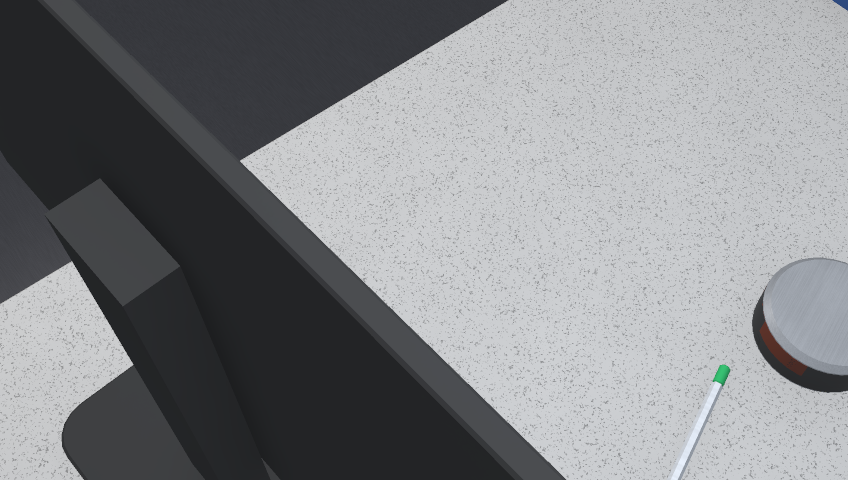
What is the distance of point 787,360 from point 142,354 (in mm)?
406

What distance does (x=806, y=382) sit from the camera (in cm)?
62.6

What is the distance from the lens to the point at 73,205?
1.247 feet

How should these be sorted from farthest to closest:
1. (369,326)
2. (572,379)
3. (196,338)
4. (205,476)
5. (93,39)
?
(572,379)
(205,476)
(196,338)
(93,39)
(369,326)

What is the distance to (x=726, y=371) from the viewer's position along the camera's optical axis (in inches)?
25.06

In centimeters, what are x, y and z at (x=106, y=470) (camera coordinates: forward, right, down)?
(60.3, -19.4, 14.1)

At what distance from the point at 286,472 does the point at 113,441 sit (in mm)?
170

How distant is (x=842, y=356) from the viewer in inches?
24.03

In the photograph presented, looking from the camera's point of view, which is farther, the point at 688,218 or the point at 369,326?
the point at 688,218

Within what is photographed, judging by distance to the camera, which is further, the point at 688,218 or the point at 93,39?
the point at 688,218

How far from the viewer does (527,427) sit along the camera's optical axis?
625 mm

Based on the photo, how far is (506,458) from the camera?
21.0 centimetres

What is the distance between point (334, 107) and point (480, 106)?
0.114 meters

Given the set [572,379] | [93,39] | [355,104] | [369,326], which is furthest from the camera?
[355,104]

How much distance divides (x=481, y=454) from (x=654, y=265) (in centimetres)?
49.6

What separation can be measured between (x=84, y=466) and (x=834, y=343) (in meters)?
0.469

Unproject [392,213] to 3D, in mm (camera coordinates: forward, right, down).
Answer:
(716, -23, -19)

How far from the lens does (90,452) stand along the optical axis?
609mm

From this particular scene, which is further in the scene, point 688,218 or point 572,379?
point 688,218

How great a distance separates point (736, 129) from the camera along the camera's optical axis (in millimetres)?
754

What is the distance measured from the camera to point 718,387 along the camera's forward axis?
63.1 centimetres

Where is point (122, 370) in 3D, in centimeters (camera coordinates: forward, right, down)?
(65.1, -19.8, 8.6)

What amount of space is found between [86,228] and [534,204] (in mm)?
403
